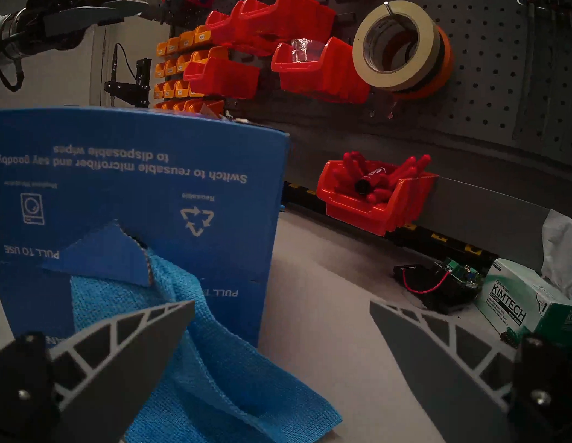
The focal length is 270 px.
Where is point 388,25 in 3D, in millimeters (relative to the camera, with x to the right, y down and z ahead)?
(141, -270, 334)

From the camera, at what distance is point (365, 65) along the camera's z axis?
13.70 inches

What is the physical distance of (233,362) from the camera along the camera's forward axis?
5.53 inches

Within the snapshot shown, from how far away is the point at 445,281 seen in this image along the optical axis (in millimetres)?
314

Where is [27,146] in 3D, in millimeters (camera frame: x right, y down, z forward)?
(-133, -40, 113)

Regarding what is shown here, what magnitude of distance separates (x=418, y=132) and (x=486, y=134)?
0.105m

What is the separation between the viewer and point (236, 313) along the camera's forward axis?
0.170 meters

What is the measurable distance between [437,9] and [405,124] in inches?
7.68

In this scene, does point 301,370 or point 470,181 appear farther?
point 470,181

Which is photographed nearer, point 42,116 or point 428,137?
point 42,116

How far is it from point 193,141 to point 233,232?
5.3cm

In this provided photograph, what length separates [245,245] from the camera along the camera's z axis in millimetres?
155

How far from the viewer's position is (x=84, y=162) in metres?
0.123

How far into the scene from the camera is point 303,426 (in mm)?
153

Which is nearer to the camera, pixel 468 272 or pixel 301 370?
pixel 301 370

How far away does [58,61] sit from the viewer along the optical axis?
1.720 m

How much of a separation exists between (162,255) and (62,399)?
0.105 metres

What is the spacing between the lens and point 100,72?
200.0 centimetres

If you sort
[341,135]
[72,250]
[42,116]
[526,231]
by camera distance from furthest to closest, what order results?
1. [341,135]
2. [526,231]
3. [72,250]
4. [42,116]

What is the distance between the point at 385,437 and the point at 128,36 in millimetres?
2490

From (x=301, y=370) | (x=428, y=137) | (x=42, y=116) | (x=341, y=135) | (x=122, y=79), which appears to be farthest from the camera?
(x=122, y=79)

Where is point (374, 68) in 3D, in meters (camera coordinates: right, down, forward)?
(0.121, -0.209, 0.348)
